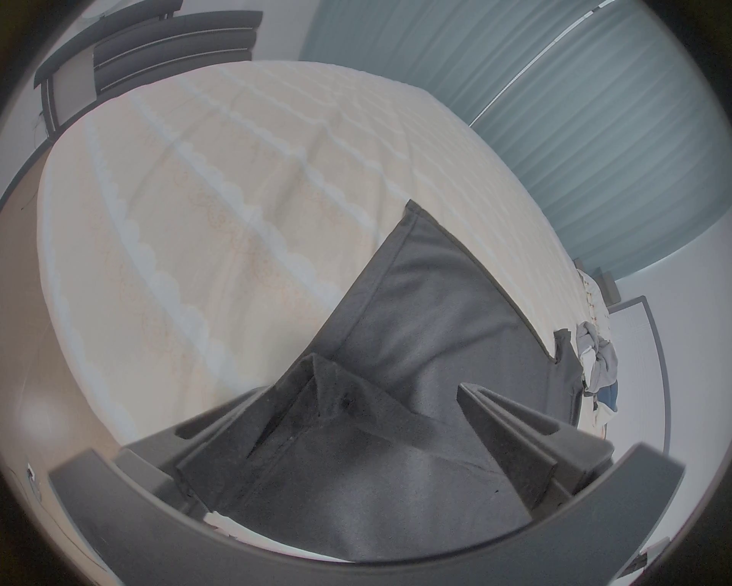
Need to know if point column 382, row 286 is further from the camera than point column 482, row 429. Yes.
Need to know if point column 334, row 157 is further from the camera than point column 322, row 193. Yes.
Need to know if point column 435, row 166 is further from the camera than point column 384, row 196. Yes.
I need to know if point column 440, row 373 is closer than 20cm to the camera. Yes.
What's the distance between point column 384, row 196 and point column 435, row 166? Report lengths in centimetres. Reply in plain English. Roughly 18.4cm in a straight line.
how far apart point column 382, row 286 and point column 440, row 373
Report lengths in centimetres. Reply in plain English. 8.3cm
